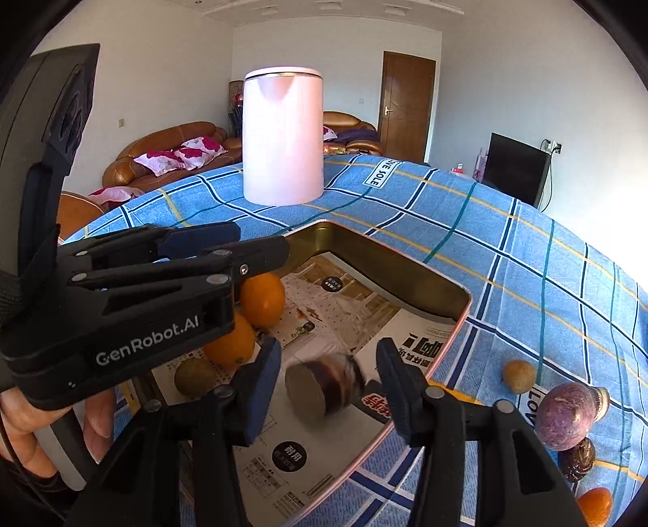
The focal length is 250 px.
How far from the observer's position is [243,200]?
38.2cm

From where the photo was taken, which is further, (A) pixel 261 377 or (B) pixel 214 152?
(B) pixel 214 152

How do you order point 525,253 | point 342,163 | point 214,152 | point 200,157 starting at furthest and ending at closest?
point 214,152 > point 200,157 > point 342,163 > point 525,253

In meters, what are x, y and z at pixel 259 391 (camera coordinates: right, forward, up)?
(-0.024, 0.080, -0.040)

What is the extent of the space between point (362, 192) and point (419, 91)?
13.788 ft

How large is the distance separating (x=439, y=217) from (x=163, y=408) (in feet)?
1.227

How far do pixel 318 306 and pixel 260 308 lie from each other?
5.5 cm

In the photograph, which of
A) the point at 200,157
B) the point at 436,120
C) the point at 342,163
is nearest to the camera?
the point at 342,163

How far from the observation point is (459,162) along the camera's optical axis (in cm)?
250.7

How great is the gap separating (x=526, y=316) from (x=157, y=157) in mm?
2521

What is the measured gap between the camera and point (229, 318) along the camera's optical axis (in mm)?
68

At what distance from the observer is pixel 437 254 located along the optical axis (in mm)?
273

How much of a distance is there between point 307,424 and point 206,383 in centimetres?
6.4

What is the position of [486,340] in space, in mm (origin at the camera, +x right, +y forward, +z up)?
(134, 174, -51)

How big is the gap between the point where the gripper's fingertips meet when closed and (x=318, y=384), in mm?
22

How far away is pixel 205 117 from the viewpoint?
2.824 m

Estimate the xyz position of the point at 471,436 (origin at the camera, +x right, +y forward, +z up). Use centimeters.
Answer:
(4.5, 5.7, -4.9)

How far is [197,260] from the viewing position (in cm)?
8.2

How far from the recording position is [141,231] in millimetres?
114

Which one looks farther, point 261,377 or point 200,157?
point 200,157

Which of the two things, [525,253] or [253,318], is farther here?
[525,253]

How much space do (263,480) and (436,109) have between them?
458.0 centimetres

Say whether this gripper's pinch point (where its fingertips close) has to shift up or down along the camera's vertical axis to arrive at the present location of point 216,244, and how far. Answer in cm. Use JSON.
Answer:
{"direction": "up", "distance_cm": 5.8}

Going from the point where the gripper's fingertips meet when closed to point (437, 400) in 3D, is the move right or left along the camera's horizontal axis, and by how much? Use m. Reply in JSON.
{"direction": "right", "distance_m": 0.033}

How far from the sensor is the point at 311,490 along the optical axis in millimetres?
94

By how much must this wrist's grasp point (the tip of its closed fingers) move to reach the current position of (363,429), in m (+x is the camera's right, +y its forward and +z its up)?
(0.020, -0.006, -0.049)

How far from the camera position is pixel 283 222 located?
31.3 cm
